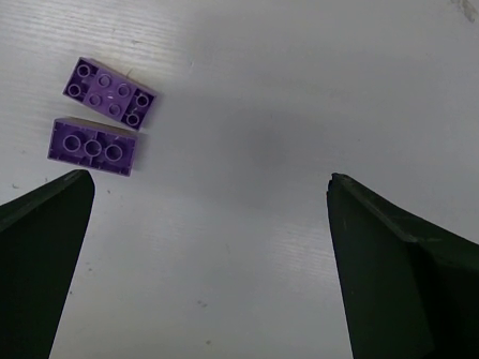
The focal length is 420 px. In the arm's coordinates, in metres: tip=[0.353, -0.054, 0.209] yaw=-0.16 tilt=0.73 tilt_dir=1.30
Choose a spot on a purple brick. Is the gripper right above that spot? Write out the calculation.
Purple brick: at (86, 144)
Where the gripper would land: (191, 116)
Error right in the picture ≈ -0.080 m
Error up in the picture ≈ -0.018 m
Picture right, in the arm's axes = (cos(yaw), sin(yaw)) = (cos(-0.16), sin(-0.16)) = (0.987, -0.159)
Picture up, in the arm's axes = (-sin(yaw), cos(yaw)) = (0.159, 0.987)
Move = error right × picture right + error up × picture up = -0.080 × (0.987, -0.159) + (-0.018) × (0.159, 0.987) = (-0.082, -0.005) m
Goal = tip + move = (0.353, -0.054) + (-0.082, -0.005) = (0.271, -0.059) m
Distance to move = √((-0.082)² + (-0.005)²) = 0.082 m
Lined up (within 0.02 m)? 0.082 ≥ 0.02, so no
